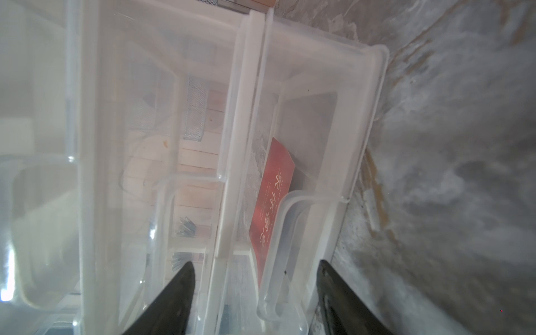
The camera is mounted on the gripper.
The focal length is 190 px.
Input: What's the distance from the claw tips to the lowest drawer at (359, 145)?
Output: 3.4 inches.
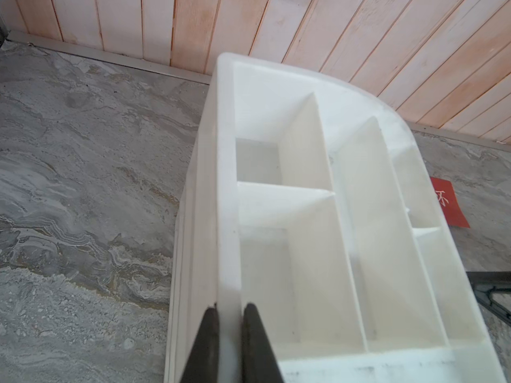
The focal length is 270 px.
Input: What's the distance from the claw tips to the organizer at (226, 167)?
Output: 2.0 inches.
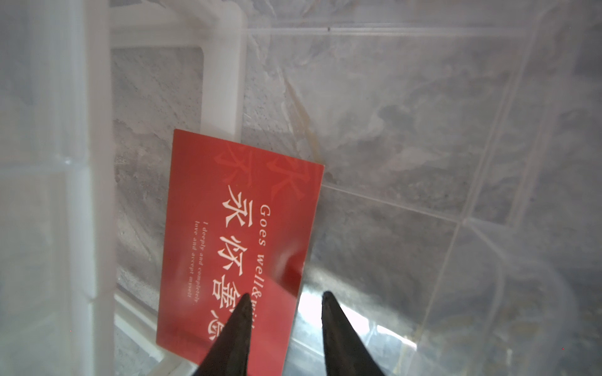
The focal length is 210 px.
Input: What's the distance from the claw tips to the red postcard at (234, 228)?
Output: 1.9 inches.
